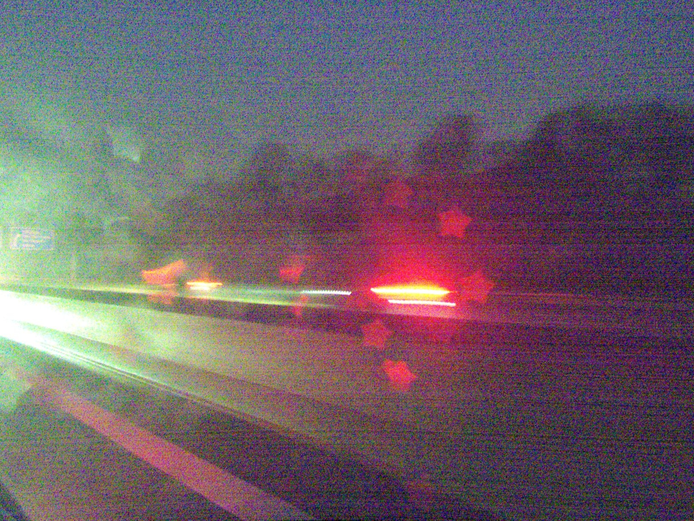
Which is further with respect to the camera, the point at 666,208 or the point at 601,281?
the point at 601,281

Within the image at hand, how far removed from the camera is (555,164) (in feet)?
125

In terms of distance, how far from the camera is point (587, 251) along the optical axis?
80.7 feet

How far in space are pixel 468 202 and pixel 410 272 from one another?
37.2ft

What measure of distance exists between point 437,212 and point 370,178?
12917 mm

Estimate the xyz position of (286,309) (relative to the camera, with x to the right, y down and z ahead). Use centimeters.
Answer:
(-101, 78, 704)

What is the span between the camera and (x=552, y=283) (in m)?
25.6

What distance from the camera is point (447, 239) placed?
96.5 feet

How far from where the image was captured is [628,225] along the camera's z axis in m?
23.1

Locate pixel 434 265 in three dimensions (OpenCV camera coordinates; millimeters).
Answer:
(5964, 291, 30086)

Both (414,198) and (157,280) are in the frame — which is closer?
(414,198)

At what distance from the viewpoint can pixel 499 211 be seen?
32.1m

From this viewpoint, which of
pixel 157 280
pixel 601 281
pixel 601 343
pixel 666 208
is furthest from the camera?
pixel 157 280

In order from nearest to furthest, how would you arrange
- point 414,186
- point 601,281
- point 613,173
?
point 601,281 → point 613,173 → point 414,186

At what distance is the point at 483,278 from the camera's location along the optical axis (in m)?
28.0

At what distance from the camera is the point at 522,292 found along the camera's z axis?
24937 millimetres

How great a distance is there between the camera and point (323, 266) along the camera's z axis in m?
36.4

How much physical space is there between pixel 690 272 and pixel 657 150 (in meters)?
13.4

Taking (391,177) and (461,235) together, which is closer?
(461,235)

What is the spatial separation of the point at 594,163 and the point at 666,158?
170 inches

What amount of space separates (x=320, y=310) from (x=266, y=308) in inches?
50.2

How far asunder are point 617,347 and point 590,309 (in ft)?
69.4

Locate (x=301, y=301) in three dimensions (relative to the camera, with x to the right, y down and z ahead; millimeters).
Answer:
(-740, 646, 6927)
